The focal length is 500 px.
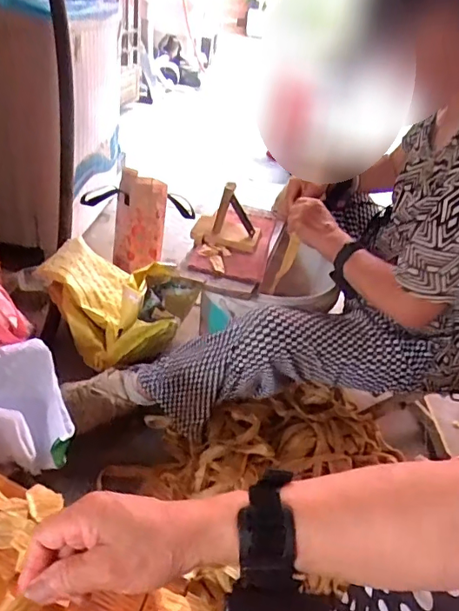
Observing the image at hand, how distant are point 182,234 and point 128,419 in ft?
2.574

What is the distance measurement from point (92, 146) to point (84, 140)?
0.059 m

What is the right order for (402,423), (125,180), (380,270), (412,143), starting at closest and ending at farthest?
(380,270), (412,143), (402,423), (125,180)

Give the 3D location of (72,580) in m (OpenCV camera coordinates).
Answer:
(-0.100, 0.174, 0.317)

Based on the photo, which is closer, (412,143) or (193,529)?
(193,529)

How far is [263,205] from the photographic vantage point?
7.328ft

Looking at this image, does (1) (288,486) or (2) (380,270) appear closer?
(1) (288,486)

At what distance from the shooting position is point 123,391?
983mm

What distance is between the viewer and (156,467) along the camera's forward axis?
0.987 meters

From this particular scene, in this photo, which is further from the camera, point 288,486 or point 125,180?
point 125,180

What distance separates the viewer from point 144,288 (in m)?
1.086

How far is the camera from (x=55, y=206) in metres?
1.297

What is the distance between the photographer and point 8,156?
1301mm

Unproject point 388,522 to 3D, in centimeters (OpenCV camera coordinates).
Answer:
(10.3, 14.2, 32.5)

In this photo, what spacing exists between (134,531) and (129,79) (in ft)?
8.448

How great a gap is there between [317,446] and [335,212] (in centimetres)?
53.7

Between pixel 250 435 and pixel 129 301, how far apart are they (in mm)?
367

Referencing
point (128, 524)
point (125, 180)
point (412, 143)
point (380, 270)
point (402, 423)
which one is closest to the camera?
point (128, 524)

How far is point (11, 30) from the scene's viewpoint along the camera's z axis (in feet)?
3.483

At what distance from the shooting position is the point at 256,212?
1.200 meters

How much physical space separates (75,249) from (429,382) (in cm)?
83.6

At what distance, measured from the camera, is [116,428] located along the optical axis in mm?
1047

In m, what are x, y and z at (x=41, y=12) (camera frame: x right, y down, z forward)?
(-0.394, -0.613, 1.044)
